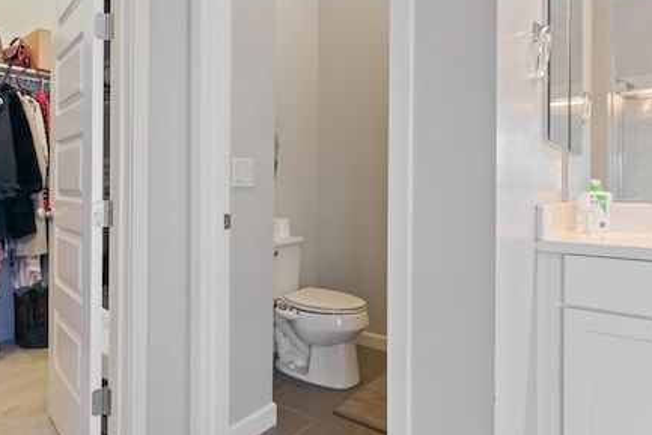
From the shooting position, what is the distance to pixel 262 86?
174 centimetres

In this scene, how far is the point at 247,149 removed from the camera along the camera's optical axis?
1685 mm

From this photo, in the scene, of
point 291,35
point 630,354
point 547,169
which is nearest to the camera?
point 630,354

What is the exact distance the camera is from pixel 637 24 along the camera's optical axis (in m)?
1.69

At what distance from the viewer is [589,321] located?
1.24m

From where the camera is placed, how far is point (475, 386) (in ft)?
2.74

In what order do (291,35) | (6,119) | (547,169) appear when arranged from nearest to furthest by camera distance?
1. (547,169)
2. (6,119)
3. (291,35)

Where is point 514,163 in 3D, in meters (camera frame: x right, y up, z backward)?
(0.41, 0.12, -0.97)

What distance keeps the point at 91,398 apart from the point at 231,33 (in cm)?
131

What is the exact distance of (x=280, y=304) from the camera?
92.1 inches

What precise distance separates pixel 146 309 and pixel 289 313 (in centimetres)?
98

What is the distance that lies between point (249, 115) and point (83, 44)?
2.05ft

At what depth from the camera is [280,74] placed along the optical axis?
2.70 metres

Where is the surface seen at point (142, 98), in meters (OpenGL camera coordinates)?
(-0.57, 0.37, -1.28)

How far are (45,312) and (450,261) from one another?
9.09 ft

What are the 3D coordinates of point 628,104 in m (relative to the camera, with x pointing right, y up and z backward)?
(1.16, 0.44, -1.72)

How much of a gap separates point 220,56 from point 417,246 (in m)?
1.00

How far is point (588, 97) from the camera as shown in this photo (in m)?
1.79

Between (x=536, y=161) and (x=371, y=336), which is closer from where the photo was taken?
(x=536, y=161)

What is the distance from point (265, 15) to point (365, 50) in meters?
1.19

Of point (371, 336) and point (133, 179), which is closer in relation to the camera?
point (133, 179)

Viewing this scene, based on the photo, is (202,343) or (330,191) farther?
(330,191)

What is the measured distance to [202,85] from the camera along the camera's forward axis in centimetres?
143
